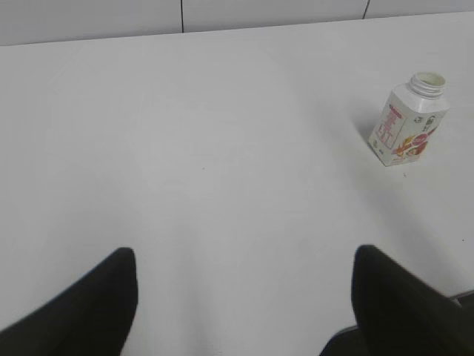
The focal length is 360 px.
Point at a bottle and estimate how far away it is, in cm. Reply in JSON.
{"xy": [417, 105], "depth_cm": 43.0}
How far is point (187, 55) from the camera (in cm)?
63.4
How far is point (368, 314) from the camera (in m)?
0.105
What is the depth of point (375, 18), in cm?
77.2
